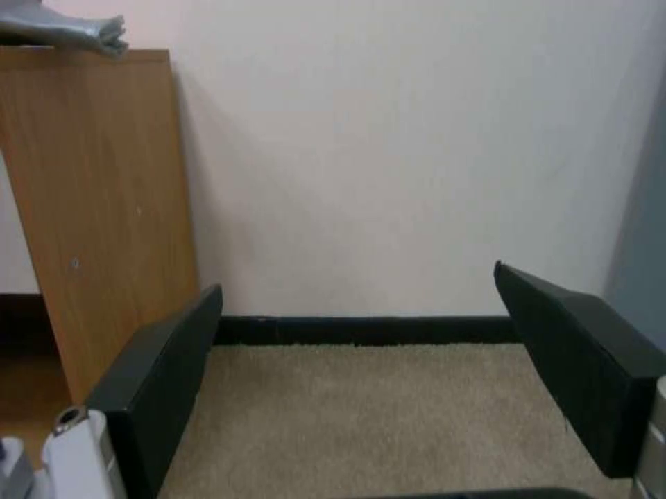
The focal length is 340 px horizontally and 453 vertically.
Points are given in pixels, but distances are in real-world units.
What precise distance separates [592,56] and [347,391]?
65.6 centimetres

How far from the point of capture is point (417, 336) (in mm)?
785

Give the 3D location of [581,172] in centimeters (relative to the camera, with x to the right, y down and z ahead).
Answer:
(49.4, -11.6, 66.8)

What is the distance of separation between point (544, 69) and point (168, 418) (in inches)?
28.45

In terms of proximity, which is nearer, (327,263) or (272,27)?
(272,27)

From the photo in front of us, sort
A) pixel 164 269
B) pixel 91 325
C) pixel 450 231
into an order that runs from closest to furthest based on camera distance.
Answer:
1. pixel 91 325
2. pixel 164 269
3. pixel 450 231

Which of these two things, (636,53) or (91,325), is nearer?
(91,325)

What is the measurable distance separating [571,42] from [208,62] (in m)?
0.64

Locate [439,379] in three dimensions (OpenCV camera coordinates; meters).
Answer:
(0.225, 0.208, 0.717)

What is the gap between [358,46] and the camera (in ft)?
1.92

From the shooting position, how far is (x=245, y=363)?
73.6 cm

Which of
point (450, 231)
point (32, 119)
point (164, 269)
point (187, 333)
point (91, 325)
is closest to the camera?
point (187, 333)

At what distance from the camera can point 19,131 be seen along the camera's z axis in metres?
0.28

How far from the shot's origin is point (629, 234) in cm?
64.1

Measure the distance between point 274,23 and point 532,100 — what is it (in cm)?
48.0

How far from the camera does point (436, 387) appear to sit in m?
0.70

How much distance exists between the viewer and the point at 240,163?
643mm

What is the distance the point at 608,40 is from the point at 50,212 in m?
0.84

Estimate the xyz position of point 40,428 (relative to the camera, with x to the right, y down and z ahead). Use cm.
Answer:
(-43.5, 19.9, 49.2)

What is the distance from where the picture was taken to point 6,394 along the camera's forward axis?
1.763 ft

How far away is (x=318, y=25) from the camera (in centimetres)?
57.3

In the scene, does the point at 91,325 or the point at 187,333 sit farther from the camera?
the point at 91,325

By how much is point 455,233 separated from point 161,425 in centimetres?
68.7
